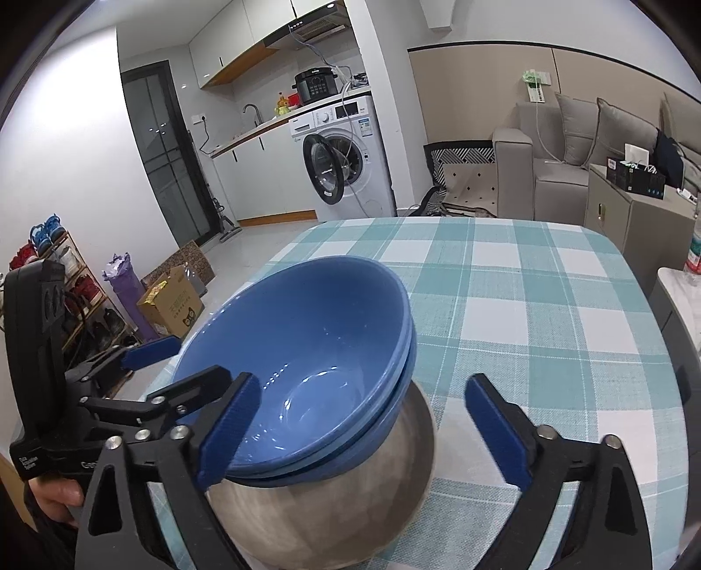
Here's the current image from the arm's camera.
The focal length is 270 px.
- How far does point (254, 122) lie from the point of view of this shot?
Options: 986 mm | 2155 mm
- 2155 mm
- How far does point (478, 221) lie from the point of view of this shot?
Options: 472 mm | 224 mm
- 472 mm
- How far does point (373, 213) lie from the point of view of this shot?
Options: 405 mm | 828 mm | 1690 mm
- 1690 mm
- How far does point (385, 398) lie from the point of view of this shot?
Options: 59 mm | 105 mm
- 105 mm
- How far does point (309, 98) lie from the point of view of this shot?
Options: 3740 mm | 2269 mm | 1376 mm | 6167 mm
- 1376 mm
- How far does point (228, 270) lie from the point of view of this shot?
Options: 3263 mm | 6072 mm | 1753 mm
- 1753 mm
